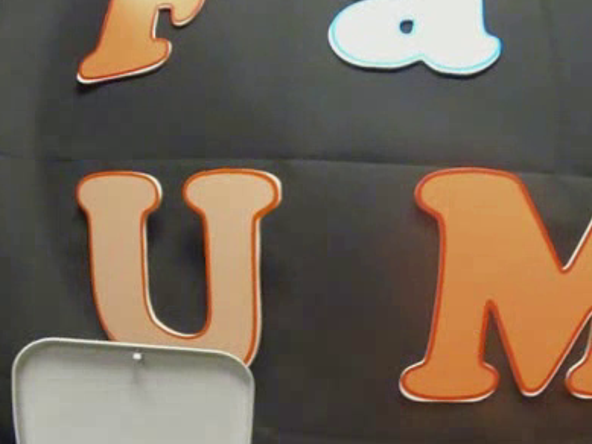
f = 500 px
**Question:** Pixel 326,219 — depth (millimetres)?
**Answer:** 636 millimetres

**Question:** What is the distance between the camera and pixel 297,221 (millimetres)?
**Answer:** 645 millimetres

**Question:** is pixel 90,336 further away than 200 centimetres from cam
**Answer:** no

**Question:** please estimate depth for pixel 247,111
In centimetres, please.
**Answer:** 70 centimetres

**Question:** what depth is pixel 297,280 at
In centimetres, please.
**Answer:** 63 centimetres

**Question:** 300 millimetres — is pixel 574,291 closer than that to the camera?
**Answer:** no

